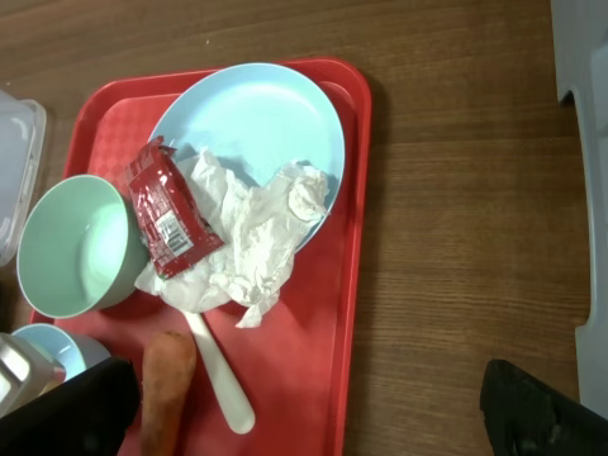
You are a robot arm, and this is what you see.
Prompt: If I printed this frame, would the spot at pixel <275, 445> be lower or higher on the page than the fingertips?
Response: lower

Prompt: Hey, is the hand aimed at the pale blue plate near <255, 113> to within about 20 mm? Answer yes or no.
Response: no

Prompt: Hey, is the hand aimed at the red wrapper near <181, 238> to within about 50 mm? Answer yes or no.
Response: no

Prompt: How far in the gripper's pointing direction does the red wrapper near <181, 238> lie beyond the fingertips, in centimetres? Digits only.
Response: 20.6

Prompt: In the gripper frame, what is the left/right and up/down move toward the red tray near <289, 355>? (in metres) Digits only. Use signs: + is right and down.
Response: (-0.013, 0.140)

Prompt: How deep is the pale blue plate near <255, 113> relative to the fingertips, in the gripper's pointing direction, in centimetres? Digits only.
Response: 29.3

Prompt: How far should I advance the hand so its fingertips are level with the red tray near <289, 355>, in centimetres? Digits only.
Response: 16.4

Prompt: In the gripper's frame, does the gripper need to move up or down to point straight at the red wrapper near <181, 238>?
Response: down

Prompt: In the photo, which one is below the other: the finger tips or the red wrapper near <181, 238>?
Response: the finger tips

